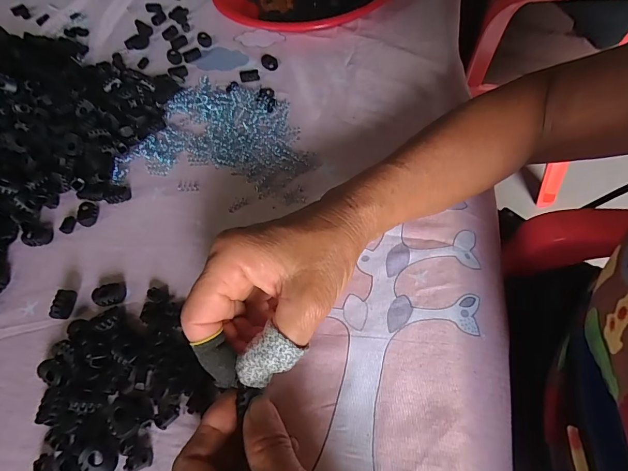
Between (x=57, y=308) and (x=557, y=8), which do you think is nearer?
(x=57, y=308)

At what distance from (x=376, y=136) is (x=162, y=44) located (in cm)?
32.4

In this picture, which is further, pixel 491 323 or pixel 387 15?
pixel 387 15

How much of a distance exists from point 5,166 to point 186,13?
33.1 centimetres

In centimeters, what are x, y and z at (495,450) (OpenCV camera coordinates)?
(11.1, 13.1, 22.7)

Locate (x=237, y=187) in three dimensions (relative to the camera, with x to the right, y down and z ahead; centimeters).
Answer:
(-7.1, -4.4, 34.0)

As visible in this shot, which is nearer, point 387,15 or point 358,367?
point 358,367

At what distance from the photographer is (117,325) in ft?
0.88

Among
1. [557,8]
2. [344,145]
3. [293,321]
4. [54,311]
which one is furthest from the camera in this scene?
[557,8]

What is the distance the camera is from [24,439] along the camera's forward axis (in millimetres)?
239

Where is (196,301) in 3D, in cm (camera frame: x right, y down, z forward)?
(-6.3, 3.6, 19.9)

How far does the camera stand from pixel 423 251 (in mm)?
286

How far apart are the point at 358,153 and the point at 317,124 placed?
60 mm

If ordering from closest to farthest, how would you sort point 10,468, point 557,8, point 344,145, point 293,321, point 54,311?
point 293,321
point 10,468
point 54,311
point 344,145
point 557,8

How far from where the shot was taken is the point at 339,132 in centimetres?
37.1

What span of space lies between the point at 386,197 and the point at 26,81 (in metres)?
0.37

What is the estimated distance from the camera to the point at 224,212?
0.33 meters

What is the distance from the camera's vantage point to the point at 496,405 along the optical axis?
242mm

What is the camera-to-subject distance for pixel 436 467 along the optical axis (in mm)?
210

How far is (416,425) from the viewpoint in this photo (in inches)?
8.75

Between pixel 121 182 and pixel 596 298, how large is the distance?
391 mm

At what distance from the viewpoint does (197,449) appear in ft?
0.59

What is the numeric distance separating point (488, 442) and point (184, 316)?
0.20 metres
